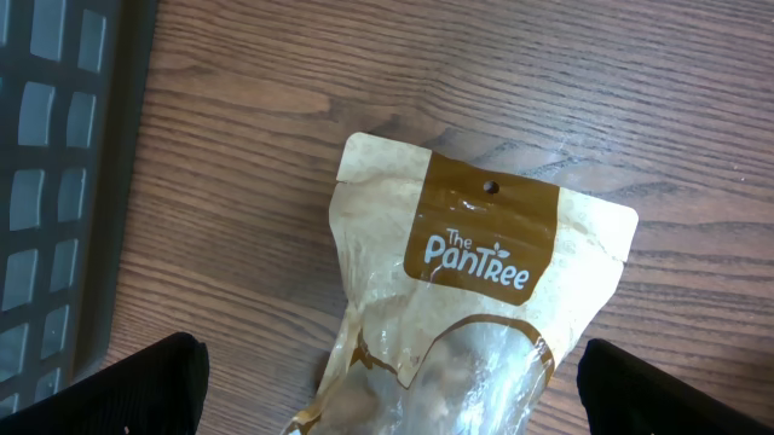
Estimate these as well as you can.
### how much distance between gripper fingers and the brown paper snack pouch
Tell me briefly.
Estimated at 10.1 cm.

